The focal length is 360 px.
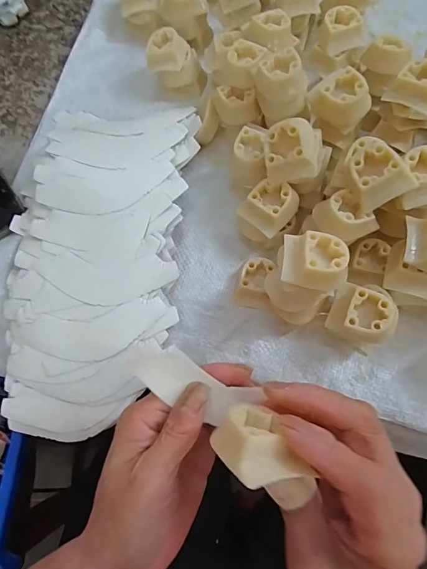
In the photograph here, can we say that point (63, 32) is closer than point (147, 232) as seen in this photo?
No

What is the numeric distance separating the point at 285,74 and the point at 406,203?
139 millimetres

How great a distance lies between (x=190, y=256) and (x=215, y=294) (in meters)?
0.041

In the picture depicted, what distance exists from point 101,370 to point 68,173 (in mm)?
168

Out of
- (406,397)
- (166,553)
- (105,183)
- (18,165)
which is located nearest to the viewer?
(166,553)

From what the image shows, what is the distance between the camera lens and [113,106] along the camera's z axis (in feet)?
1.256

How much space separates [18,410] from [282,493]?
0.731ft

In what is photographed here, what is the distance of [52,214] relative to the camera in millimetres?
310

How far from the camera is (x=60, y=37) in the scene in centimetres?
42.3

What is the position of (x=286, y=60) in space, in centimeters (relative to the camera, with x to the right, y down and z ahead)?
(5.9, -18.1, 29.3)

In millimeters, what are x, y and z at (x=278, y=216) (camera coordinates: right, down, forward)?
(51, -53, 286)

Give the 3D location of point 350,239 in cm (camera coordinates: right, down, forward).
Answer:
(10.1, -3.3, 26.6)

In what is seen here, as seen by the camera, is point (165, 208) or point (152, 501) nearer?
point (152, 501)

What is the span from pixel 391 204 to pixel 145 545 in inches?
11.39

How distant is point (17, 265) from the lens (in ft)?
1.002

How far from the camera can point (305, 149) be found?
10.39 inches

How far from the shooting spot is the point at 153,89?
1.277 ft

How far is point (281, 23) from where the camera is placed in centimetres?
32.8

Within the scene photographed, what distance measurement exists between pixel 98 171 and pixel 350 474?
28.6 centimetres

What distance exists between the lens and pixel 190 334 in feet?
0.973

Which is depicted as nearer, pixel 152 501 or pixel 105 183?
pixel 152 501

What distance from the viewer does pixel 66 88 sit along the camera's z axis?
386mm

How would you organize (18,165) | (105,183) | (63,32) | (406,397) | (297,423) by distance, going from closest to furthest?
1. (297,423)
2. (406,397)
3. (105,183)
4. (18,165)
5. (63,32)
